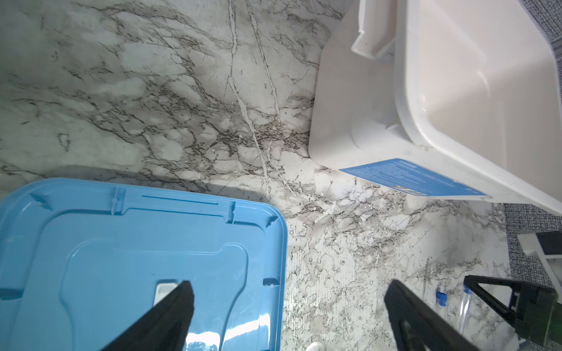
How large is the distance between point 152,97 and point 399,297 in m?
0.267

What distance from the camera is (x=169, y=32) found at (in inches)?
8.91

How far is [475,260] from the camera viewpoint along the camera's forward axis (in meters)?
0.458

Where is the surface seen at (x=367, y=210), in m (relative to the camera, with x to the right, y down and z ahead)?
(0.130, 0.047, 0.328)

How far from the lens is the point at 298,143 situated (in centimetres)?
28.4

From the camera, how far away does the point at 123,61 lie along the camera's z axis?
0.204 metres

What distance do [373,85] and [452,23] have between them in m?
0.216

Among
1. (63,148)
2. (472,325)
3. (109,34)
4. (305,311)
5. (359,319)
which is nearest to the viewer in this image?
(63,148)

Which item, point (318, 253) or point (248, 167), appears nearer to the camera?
point (248, 167)

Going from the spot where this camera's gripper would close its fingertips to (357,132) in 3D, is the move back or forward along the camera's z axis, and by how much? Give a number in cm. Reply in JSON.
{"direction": "forward", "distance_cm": 8.7}

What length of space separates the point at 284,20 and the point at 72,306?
0.393m

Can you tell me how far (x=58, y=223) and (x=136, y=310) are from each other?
3.82 inches

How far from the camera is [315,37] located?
12.60 inches

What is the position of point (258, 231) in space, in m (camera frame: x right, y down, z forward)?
(-0.038, 0.059, 0.240)

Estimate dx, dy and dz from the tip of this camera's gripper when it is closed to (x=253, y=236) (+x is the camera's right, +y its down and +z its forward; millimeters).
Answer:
(-43, 12, 143)

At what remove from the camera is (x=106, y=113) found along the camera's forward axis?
19.4 cm

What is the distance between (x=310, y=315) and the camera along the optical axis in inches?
10.38

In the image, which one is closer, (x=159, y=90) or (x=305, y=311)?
(x=159, y=90)

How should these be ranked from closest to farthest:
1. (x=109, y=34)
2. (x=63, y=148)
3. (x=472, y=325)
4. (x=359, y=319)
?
(x=63, y=148), (x=109, y=34), (x=359, y=319), (x=472, y=325)

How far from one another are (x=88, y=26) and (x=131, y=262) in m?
0.221

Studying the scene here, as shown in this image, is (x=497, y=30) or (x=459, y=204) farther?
(x=459, y=204)

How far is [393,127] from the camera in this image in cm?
14.1

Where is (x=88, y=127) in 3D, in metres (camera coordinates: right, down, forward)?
(-0.191, -0.047, 0.187)

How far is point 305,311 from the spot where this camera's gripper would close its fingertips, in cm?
20.2

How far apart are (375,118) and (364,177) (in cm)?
15.5

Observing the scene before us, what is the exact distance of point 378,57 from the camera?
0.155m

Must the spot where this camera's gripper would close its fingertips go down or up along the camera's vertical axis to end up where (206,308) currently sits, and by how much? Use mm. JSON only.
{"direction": "down", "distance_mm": 76}
